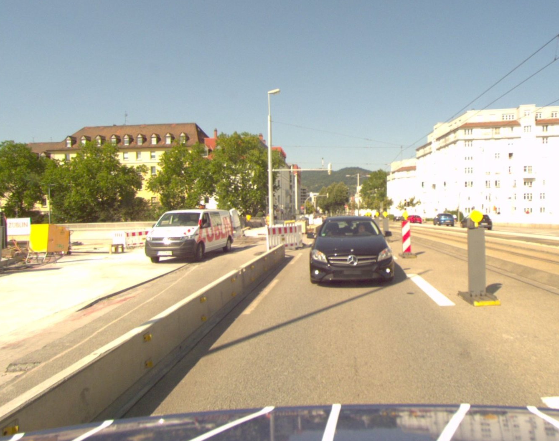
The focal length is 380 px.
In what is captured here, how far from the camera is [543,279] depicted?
7009 millimetres

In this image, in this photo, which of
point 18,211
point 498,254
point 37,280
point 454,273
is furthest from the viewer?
point 18,211

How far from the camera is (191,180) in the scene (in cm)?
6713

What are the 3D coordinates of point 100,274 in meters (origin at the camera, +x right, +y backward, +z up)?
(-5.52, -13.21, -1.71)

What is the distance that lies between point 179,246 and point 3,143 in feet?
262

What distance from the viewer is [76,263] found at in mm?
16746

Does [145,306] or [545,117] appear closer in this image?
[145,306]

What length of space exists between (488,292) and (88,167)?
74.1 m

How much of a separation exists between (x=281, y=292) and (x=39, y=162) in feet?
283

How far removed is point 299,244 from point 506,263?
894 cm

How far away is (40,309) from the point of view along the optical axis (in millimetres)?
8392

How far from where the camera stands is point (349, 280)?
7.13 m

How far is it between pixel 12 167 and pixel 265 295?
83.1 meters

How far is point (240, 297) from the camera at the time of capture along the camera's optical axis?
7306 mm

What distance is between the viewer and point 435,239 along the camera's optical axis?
17.9 meters

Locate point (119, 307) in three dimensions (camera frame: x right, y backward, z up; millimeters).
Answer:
(-3072, -8196, -1727)

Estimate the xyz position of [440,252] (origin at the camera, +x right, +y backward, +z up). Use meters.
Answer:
(6.01, -13.34, -1.19)

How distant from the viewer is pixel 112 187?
239ft

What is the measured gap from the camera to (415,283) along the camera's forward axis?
8130 mm

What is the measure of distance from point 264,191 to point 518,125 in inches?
2101

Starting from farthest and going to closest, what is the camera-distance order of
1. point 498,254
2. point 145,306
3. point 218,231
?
point 218,231
point 498,254
point 145,306

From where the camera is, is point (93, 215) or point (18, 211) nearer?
point (93, 215)

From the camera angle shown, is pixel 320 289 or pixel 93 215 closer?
pixel 320 289
